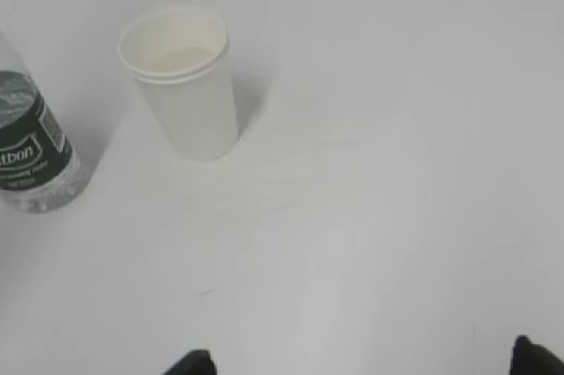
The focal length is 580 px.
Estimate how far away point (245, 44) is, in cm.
54.4
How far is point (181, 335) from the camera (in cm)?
37.6
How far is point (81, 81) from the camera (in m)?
0.51
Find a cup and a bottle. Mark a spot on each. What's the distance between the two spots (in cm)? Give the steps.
Cup: pixel (185, 81), depth ≈ 39.7 cm
Bottle: pixel (24, 142), depth ≈ 38.2 cm
Offset across the image ≈ 11.0 cm
Depth offset = 39.7 - 38.2 = 1.5 cm
Straight-line distance = sqrt(offset across the image^2 + depth offset^2) = sqrt(11.0^2 + 1.5^2) = 11.1 cm
